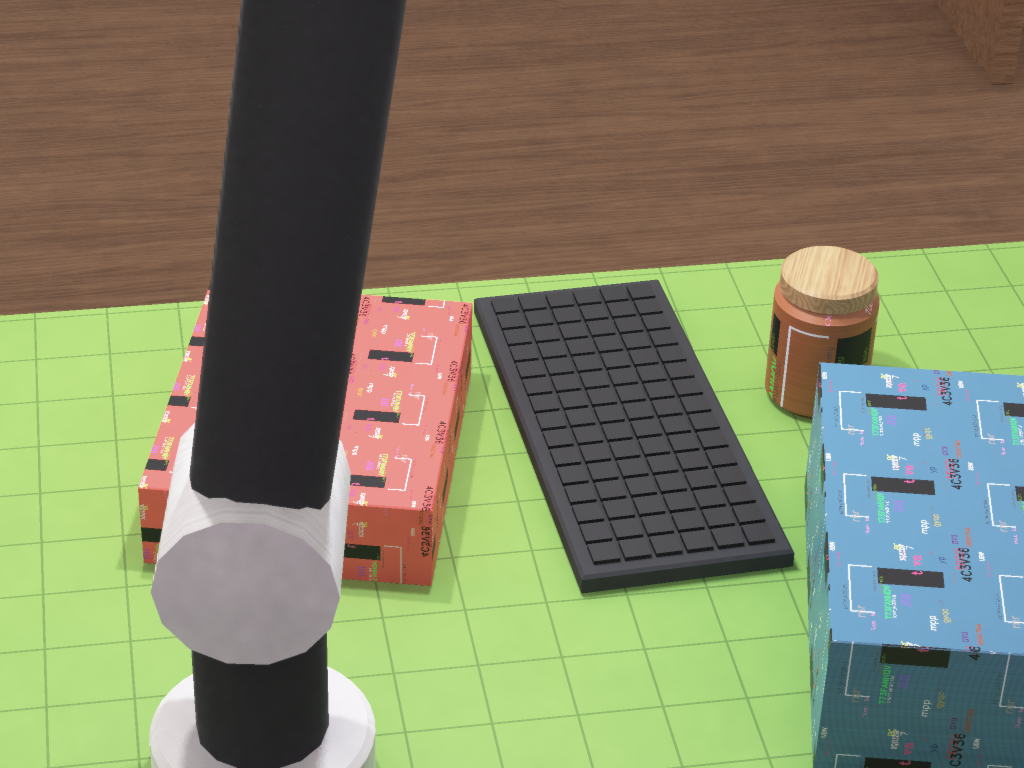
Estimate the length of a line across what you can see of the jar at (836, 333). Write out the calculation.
Actual size: about 6.6 cm
Edge pixels: (771, 326), (874, 338)
Apparent size = sqrt((874 - 771)^2 + (338 - 326)^2) = 104 px
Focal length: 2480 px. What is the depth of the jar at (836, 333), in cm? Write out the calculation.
Depth = focal length * actual size / apparent size = 2480 * 6.6 / 104 = 157.4 cm
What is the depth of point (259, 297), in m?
1.11
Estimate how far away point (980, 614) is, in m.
1.30
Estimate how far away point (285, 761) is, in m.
1.28
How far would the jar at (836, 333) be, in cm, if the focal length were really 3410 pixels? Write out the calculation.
Depth = focal length * actual size / apparent size = 3410 * 6.6 / 104 = 216.4 cm
